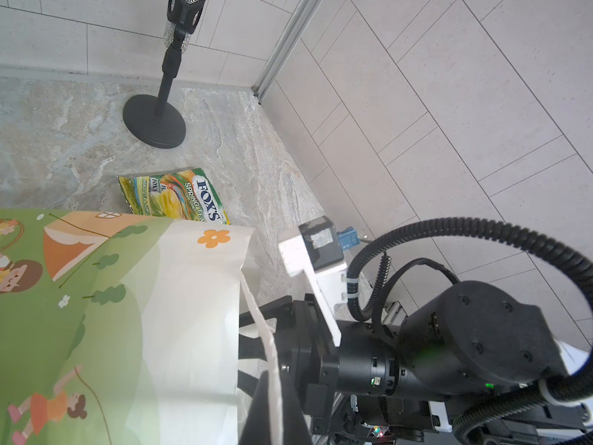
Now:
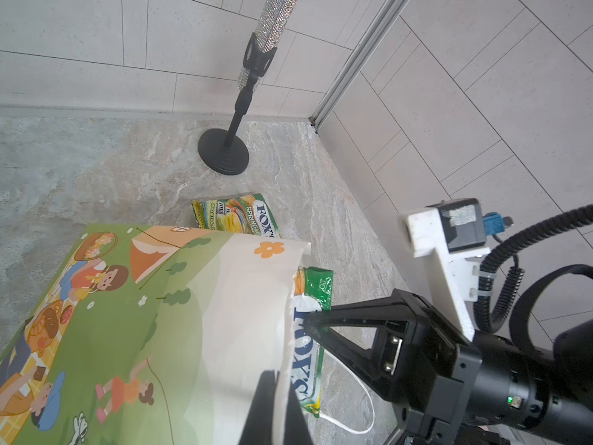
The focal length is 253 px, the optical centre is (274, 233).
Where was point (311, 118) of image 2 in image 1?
[253, 88]
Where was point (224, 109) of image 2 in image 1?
[153, 73]
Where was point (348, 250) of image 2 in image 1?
[295, 223]
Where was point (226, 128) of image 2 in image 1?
[155, 94]
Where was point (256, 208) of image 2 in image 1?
[197, 184]
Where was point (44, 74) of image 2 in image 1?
out of view
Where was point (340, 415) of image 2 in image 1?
hidden
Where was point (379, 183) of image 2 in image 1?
[323, 155]
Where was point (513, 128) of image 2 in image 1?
[437, 100]
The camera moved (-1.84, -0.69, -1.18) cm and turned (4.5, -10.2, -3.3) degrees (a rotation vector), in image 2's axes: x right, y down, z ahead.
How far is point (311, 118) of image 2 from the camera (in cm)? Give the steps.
In image 1: (253, 88)
Lens distortion: small, but non-square pixels can throw off triangulation
Estimated depth ≈ 81.4 cm
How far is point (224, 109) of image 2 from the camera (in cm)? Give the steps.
In image 1: (153, 73)
Lens distortion: small, but non-square pixels can throw off triangulation
Estimated depth ≈ 61.9 cm
